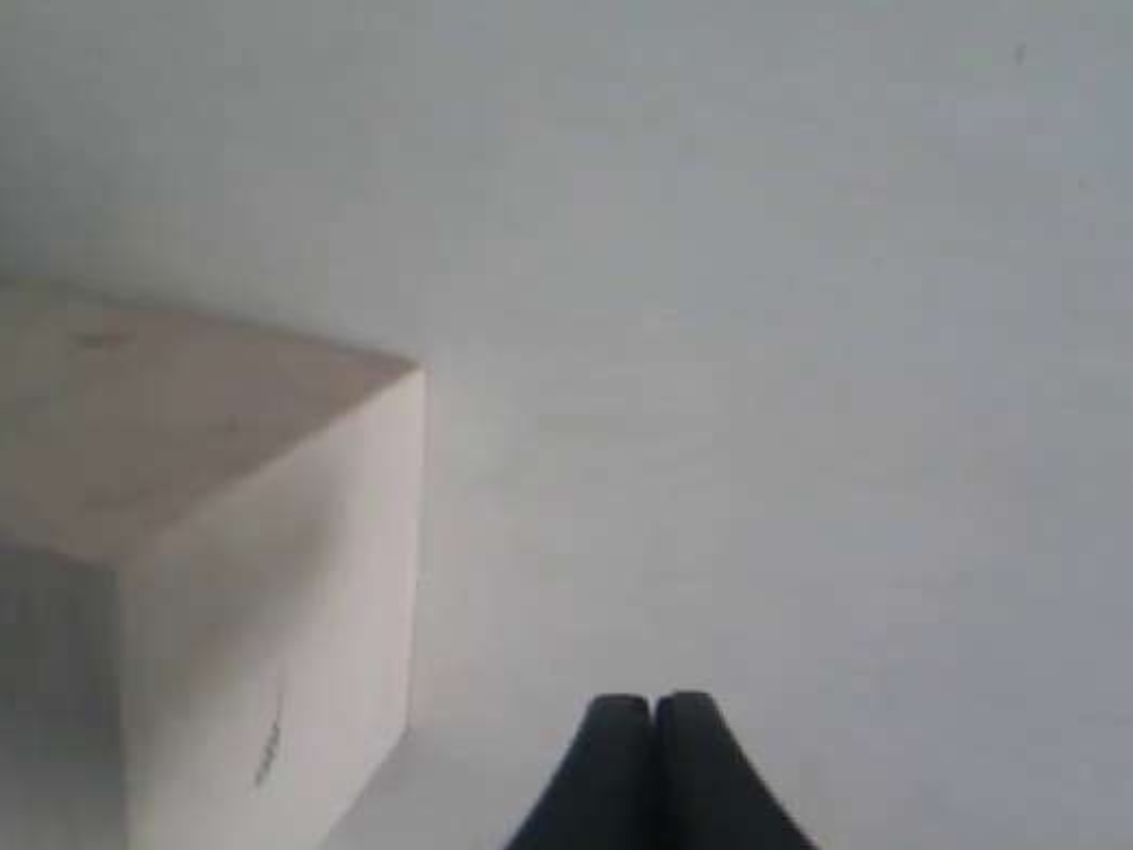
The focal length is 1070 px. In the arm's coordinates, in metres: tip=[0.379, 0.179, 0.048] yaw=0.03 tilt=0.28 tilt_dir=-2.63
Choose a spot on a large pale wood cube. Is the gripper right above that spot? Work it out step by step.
Large pale wood cube: at (186, 495)
Where the gripper would land: (744, 505)
Gap right in the image ≈ -0.061 m
Gap up in the image ≈ 0.020 m
Image right, in the arm's axes = (cos(yaw), sin(yaw)) = (cos(0.03), sin(0.03)) = (1.000, 0.030)
Image up, in the arm's axes = (-sin(yaw), cos(yaw)) = (-0.030, 1.000)
Move = gap right * image right + gap up * image up = -0.061 * (1.000, 0.030) + 0.020 * (-0.030, 1.000) = (-0.062, 0.018) m
Target = tip + move = (0.379, 0.179) + (-0.062, 0.018) = (0.317, 0.197) m
Length of the move = sqrt((-0.062)^2 + 0.018^2) = 0.065 m
Lined up (within 0.02 m)? 0.065 >= 0.02, so no
